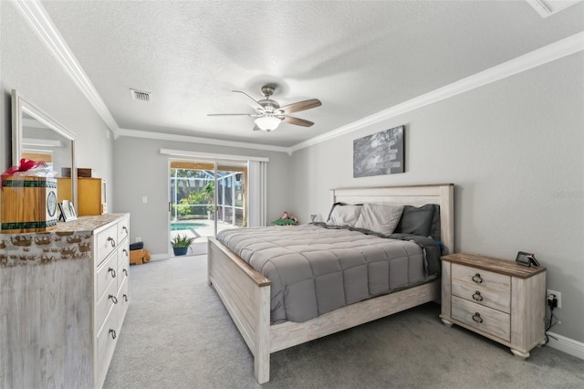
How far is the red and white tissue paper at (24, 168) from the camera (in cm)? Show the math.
Endpoints: (2, 174), (46, 164)
Physical size ≈ 22.9 cm
Size in pixels = sqrt((46 - 2)^2 + (174 - 164)^2) = 45 px
Focal length ≈ 240 px
Distance from the camera = focal length * physical size / size in pixels = 240 * 22.9 / 45 = 122.1 cm
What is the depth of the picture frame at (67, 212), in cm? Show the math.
Endpoints: (67, 199), (67, 221)
Physical size ≈ 16.8 cm
Size in pixels = 221 - 199 = 22 px
Distance from the camera = focal length * physical size / size in pixels = 240 * 16.8 / 22 = 183.3 cm
